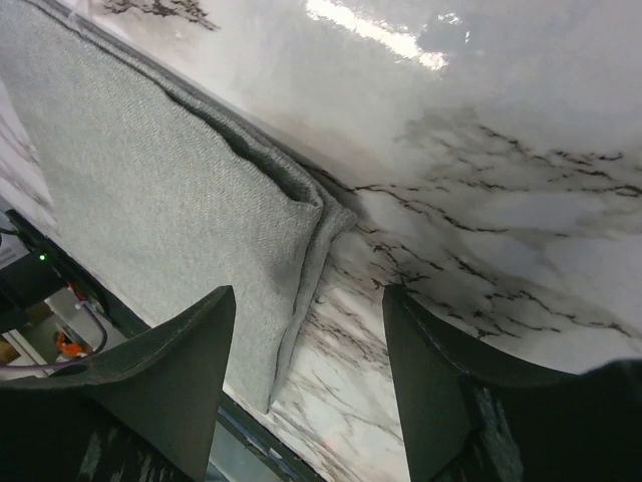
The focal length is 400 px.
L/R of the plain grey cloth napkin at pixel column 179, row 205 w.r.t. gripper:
Left.
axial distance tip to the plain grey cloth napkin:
6.7 centimetres.
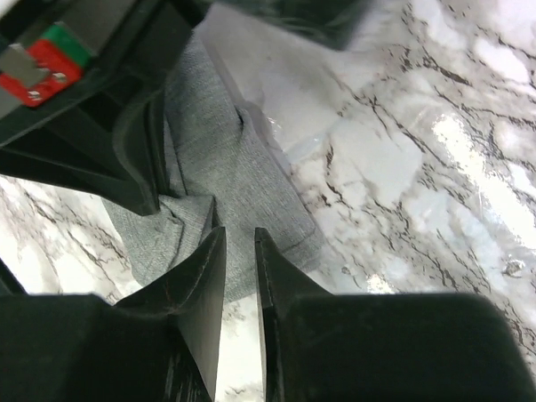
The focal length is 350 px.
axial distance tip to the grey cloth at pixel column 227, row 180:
3.2 centimetres.
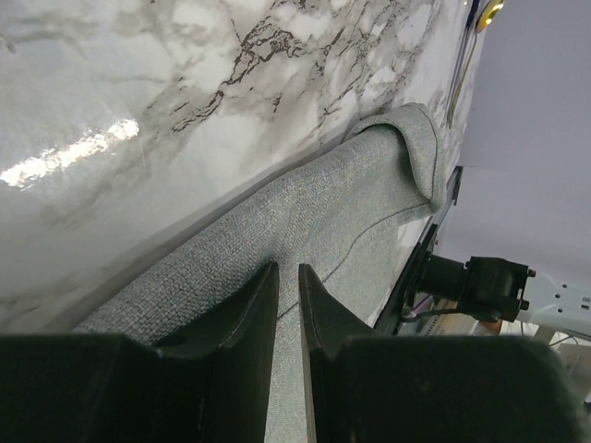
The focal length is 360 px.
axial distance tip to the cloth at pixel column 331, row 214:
3.4 centimetres.
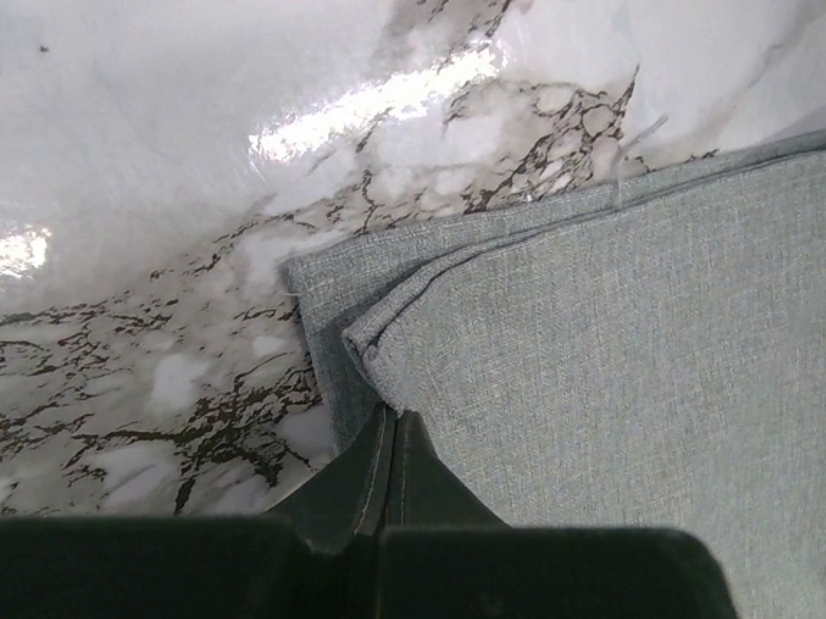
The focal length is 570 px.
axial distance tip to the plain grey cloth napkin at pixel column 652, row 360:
4.8 centimetres.
